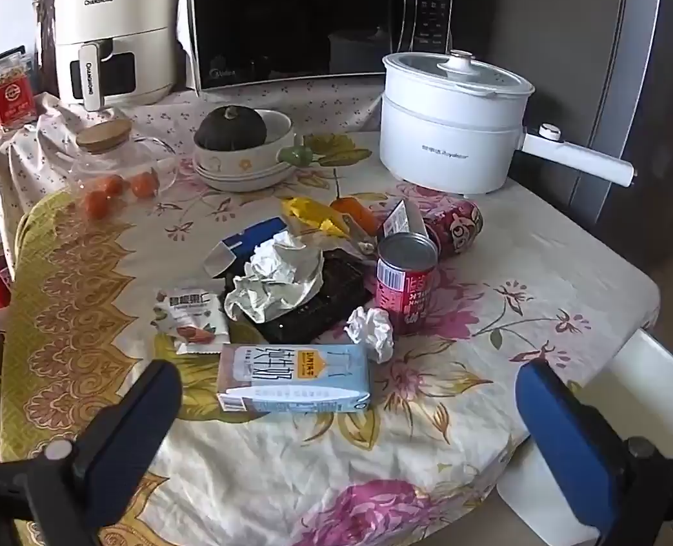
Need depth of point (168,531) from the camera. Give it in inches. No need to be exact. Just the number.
9
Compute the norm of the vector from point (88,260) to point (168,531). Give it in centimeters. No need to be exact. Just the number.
35
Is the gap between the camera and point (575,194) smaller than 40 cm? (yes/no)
no
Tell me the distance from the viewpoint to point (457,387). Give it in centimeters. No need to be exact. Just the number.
32
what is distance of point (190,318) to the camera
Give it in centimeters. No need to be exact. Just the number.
36
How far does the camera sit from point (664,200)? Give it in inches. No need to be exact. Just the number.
27
